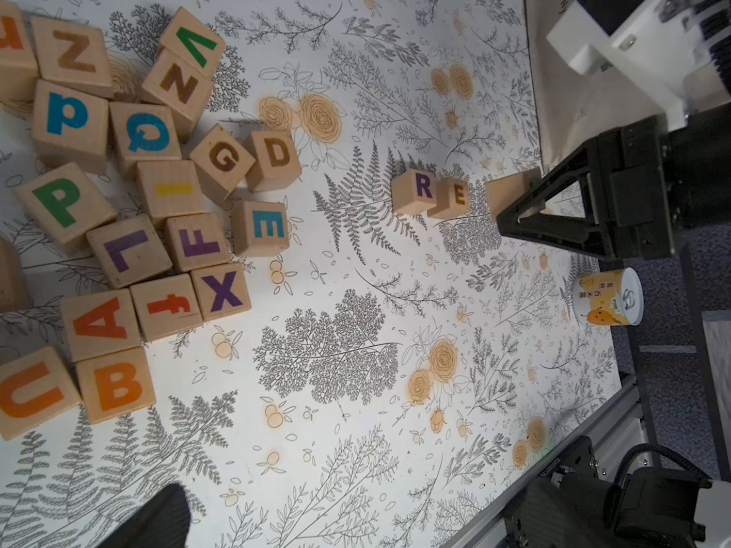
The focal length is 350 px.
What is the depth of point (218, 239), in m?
0.210
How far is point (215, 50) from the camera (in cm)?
21.9
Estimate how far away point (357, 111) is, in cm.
31.8
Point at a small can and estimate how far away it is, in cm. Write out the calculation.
Pixel: (609, 302)
Edge pixels: (604, 272), (611, 325)
Apparent size = √((611 - 604)² + (325 - 272)²) = 53 px
Actual size ≈ 7.0 cm
Distance from the camera = focal length · actual size / apparent size = 350 · 7.0 / 53 = 46.2 cm
